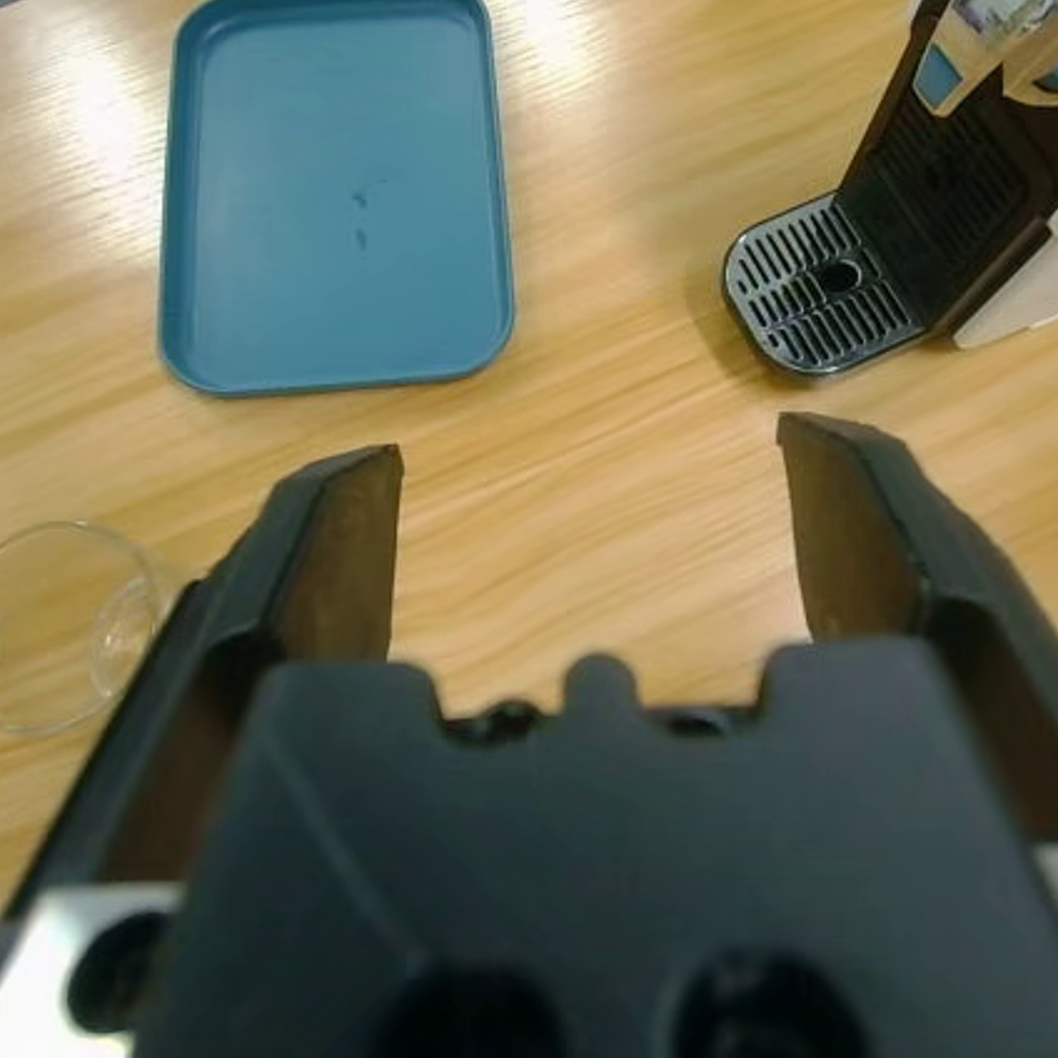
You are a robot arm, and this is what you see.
How wide is the grate @ column 819, row 303, for grasping purposes (inches)? Number only.
2.7
Depth to the grate @ column 819, row 303, please. Answer in inches. Number only.
13.5
Estimate the distance from the camera to the blue tray. Answer in inches. Number only.
14.6
